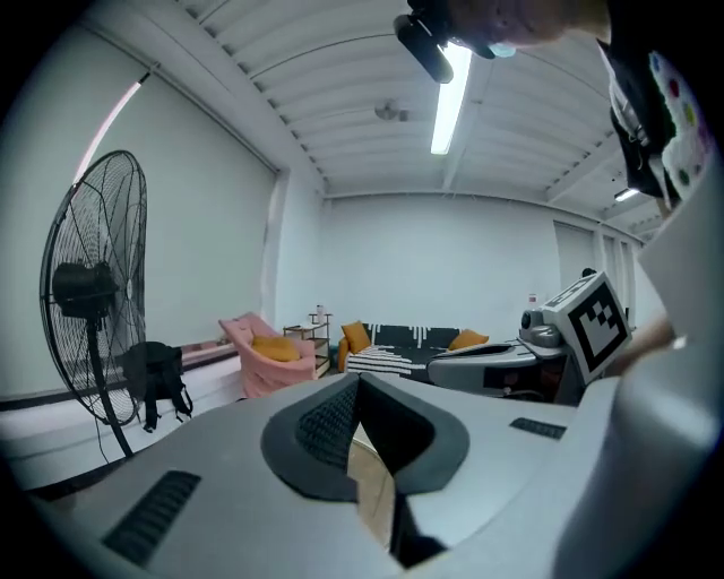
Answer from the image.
Query: In the actual world, point x=334, y=284 is how far from point x=250, y=362?
Result: Roughly 184 centimetres
Query: how far is point x=432, y=242 from point x=437, y=313 in real life
Result: Roughly 108 centimetres
Query: Say how far point x=437, y=200 is from point x=474, y=286.
Result: Roughly 148 centimetres
Query: Less than 400 centimetres between the lens and point x=334, y=284? Write 1 for yes and 0 for no.
Result: 1
Query: camera to point x=437, y=313 distance pls
Result: Roughly 236 centimetres
Query: What's the z-distance of point x=519, y=288 from the camera?
Result: Roughly 210 centimetres
Query: How far is point x=250, y=362 from me, looking through this camera?
Result: Roughly 95 centimetres
Query: Could you check if point x=474, y=286 is closer to the camera than 150 centimetres? Write 1 for yes and 0 for no.
Result: 0
